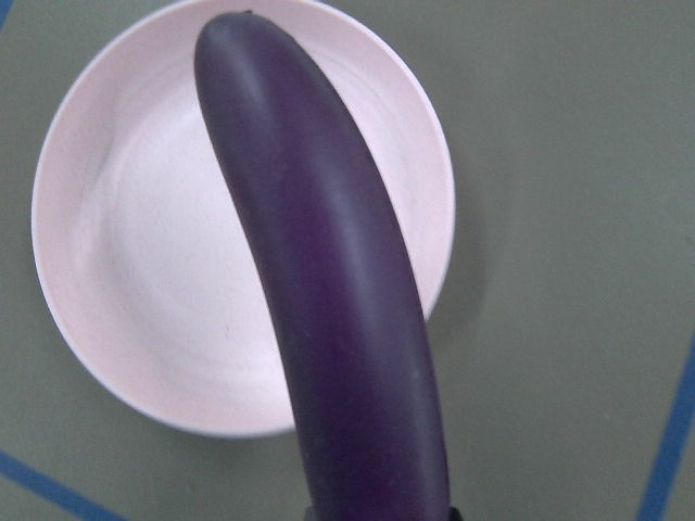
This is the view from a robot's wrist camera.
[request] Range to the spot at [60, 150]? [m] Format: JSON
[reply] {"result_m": 0.255}
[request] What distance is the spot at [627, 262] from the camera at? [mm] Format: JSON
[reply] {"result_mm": 238}
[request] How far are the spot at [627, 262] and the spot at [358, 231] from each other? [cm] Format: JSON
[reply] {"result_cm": 18.4}
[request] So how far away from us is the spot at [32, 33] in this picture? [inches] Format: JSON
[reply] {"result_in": 11.3}
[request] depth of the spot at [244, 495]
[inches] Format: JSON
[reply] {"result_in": 9.7}
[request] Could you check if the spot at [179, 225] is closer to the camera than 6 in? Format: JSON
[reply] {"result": false}
